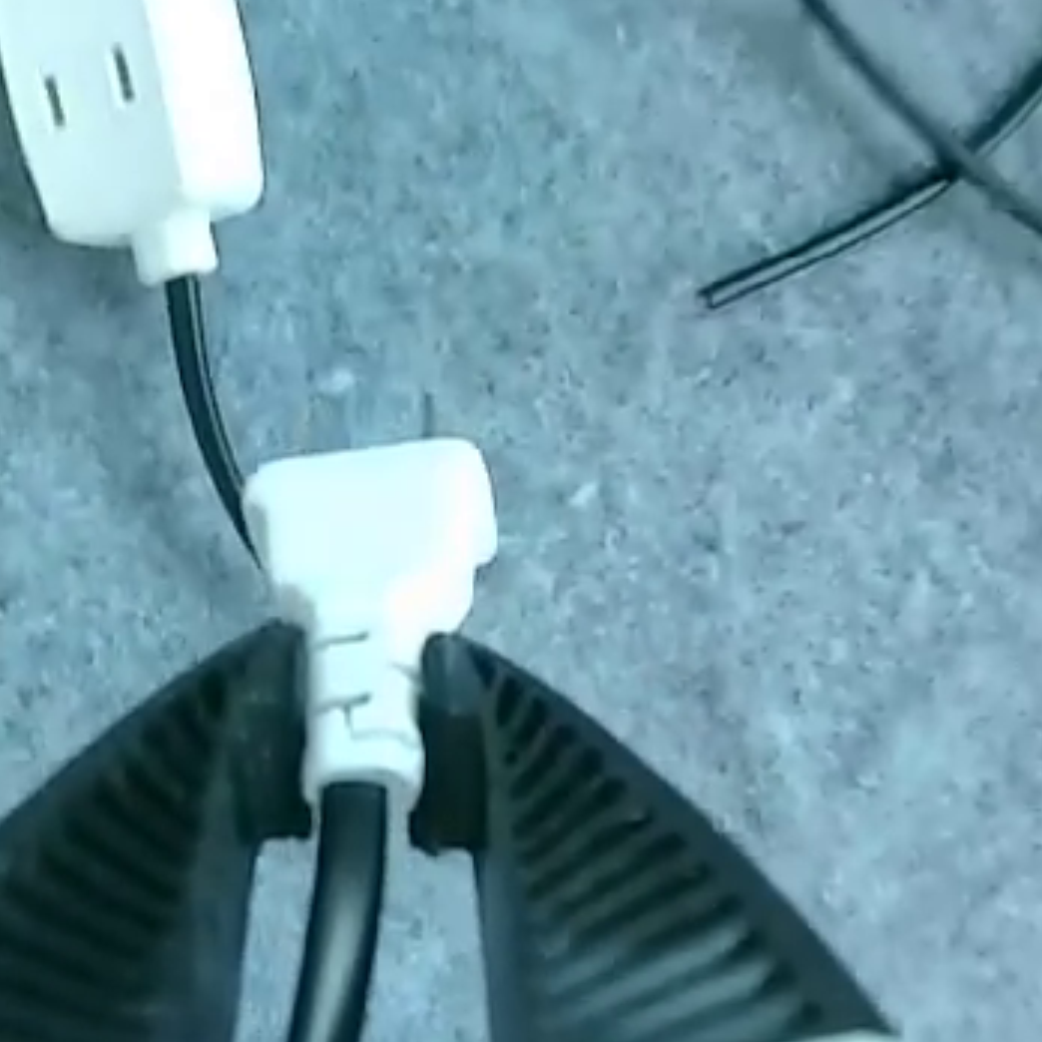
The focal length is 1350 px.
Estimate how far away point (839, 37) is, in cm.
20.7
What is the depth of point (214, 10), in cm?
18.6
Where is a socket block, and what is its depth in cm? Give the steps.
Position in the image: (112, 40)
Opposite edges: (7, 86), (243, 33)
Size in pixels = sqrt((243 - 7)^2 + (86 - 33)^2) = 242 px
Real size: about 3.4 cm
Distance from the camera = focal length * real size / size in pixels = 1350 * 3.4 / 242 = 19.0 cm
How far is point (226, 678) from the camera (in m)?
0.12
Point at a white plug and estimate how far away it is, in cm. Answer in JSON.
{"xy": [369, 549], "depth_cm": 13.1}
